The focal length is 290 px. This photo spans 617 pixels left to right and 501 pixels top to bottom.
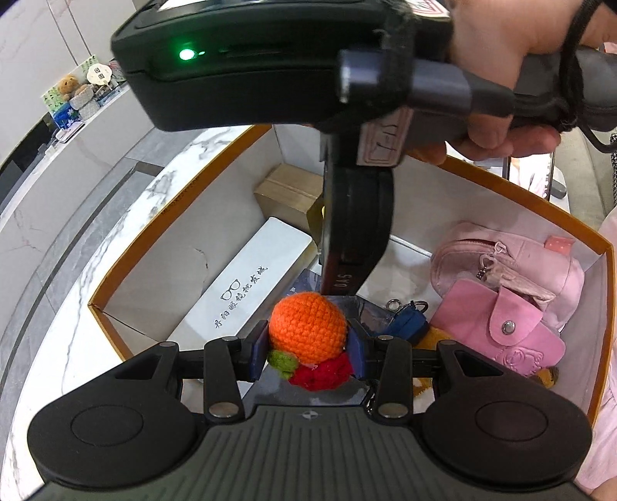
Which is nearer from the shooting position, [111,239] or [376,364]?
[376,364]

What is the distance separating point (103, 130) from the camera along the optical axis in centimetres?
106.3

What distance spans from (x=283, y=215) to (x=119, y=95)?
1482 millimetres

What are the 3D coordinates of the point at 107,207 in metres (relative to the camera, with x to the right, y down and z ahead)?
(-0.899, -0.218, 1.035)

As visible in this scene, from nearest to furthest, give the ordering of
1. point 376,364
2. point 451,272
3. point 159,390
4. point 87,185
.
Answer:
1. point 159,390
2. point 376,364
3. point 451,272
4. point 87,185

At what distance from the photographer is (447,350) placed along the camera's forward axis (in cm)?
8.5

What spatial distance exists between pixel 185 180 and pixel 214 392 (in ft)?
1.111

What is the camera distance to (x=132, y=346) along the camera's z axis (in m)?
0.167

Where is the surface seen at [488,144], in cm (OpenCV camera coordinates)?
(5.5, -3.4, 7.1)

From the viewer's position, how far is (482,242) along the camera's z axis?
0.491 feet

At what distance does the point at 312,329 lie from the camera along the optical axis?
11.6 centimetres

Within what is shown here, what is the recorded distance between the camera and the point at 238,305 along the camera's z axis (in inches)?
9.06

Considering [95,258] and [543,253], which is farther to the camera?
[95,258]

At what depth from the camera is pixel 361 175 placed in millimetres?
78

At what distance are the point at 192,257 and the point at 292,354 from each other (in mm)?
142

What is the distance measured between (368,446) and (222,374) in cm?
4.6

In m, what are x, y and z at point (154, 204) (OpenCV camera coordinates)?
(-0.203, -0.068, 0.332)

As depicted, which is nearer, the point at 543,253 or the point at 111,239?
the point at 543,253

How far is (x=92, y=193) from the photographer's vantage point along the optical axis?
113.4 centimetres

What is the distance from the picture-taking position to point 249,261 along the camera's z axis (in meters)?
0.249

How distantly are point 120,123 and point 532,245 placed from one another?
5.408 ft

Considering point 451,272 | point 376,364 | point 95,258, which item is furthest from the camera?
point 95,258

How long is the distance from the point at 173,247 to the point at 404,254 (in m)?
0.186
